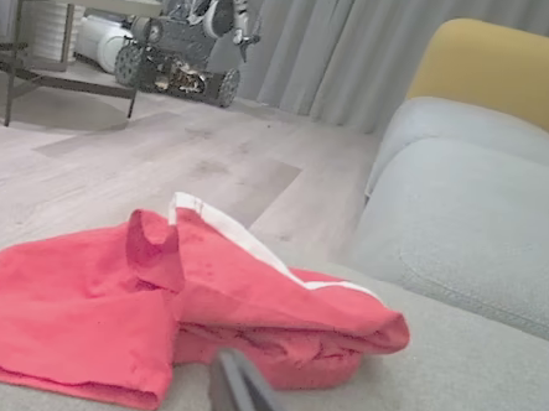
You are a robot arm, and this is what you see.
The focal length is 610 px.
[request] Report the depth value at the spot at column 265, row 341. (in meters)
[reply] The spot at column 265, row 341 sits about 0.329 m away.
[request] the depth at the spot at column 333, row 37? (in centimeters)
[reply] Around 389.3 cm.
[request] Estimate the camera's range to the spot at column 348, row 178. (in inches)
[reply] Close to 106.8 in.
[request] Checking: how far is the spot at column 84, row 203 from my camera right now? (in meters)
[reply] 1.549 m or so.
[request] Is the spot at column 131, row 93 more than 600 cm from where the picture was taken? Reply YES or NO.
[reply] NO
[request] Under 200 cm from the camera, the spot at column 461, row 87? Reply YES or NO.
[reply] NO
